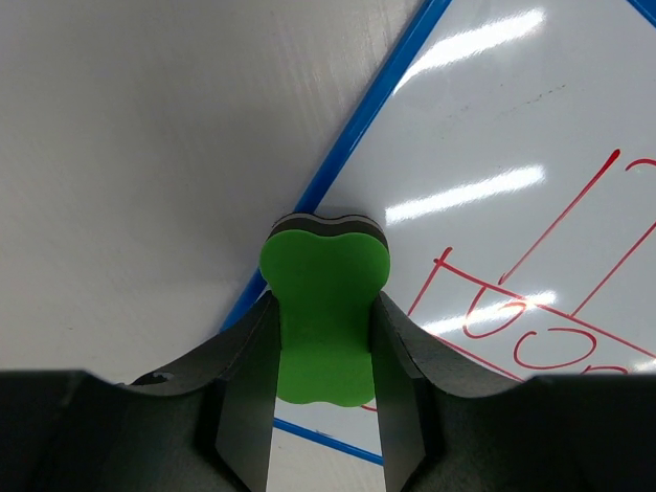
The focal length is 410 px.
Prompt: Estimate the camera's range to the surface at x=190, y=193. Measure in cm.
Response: 13.9

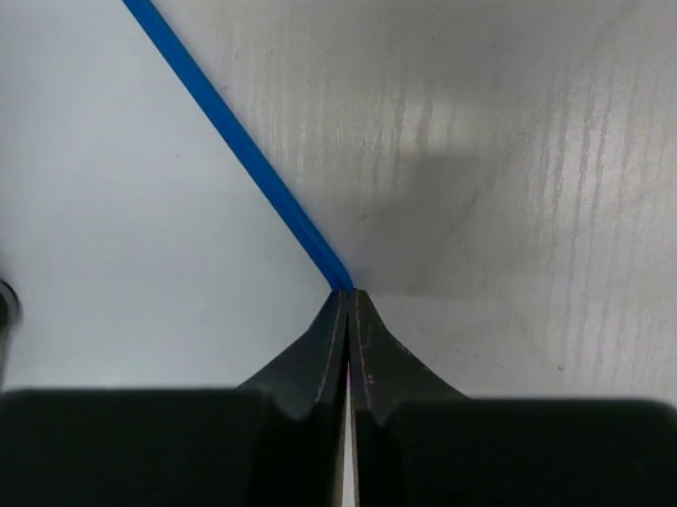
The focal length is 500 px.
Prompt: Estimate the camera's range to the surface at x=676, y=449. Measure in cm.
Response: 3.1

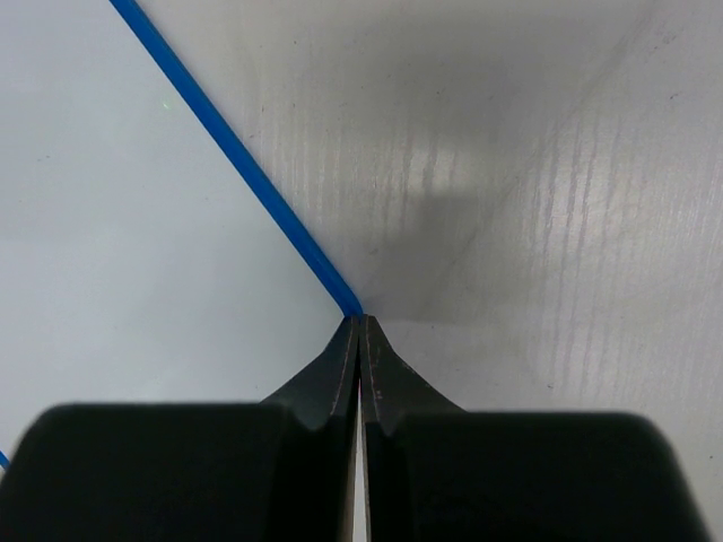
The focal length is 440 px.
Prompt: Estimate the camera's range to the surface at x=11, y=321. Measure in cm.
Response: 20.1

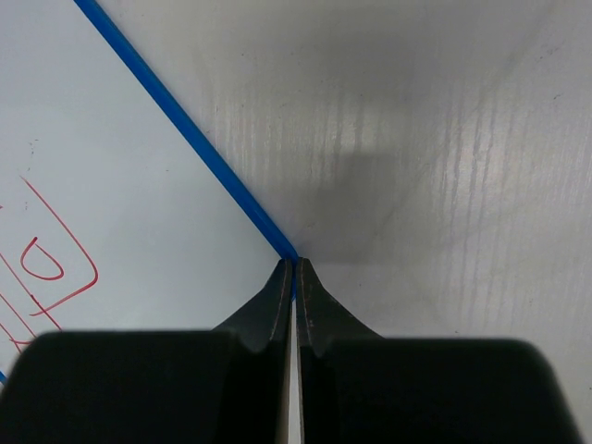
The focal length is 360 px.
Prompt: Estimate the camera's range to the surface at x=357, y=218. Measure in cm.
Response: 14.4

